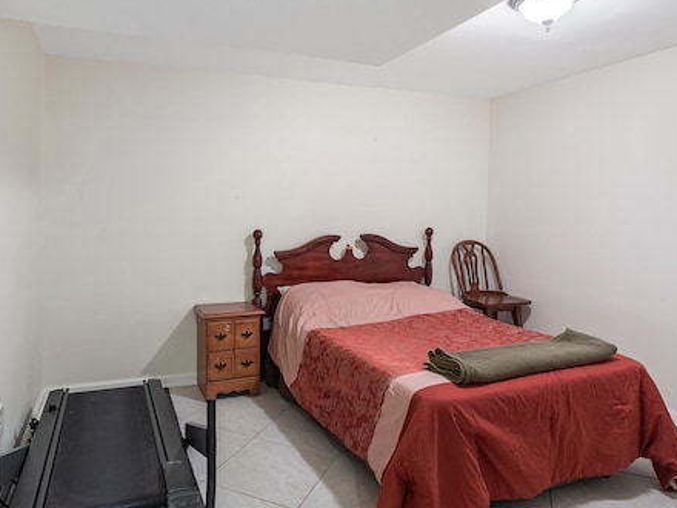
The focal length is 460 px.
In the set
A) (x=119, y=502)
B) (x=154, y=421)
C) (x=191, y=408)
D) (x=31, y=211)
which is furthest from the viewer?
(x=191, y=408)

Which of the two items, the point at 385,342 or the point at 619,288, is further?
the point at 619,288

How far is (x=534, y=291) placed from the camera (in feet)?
13.6

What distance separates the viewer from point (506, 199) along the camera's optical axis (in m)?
4.38

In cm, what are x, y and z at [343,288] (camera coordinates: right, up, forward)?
(2, -25, 351)

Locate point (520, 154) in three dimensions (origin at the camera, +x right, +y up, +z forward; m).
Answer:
(1.58, 0.89, 4.23)

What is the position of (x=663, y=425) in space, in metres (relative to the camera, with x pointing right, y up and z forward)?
(1.55, -0.82, 2.44)

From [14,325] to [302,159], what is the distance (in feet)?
7.65

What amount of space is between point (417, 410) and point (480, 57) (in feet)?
7.95

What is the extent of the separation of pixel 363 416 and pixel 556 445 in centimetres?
85

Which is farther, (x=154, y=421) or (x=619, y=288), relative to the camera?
(x=619, y=288)

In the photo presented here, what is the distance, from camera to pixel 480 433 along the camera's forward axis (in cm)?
201

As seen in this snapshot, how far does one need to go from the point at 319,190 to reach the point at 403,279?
43.1 inches

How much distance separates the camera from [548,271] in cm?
400

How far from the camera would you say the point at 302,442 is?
2.75 metres

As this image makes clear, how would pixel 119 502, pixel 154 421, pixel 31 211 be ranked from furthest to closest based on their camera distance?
pixel 31 211 > pixel 154 421 > pixel 119 502

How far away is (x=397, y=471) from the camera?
1.96 meters

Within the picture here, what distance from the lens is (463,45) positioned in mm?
2958

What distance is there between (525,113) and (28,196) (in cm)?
390

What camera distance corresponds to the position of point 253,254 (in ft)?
11.7

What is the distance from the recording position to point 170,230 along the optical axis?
130 inches

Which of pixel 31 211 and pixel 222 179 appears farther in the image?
pixel 222 179

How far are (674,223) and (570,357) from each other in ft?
4.81
